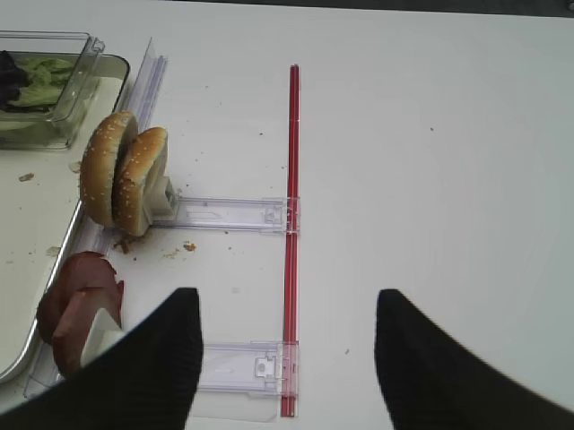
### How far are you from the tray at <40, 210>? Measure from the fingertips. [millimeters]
361 mm

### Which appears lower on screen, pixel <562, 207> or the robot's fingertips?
the robot's fingertips

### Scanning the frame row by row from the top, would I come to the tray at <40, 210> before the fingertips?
yes

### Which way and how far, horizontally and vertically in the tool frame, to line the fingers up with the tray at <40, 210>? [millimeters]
left: 224 mm; down: 81 mm

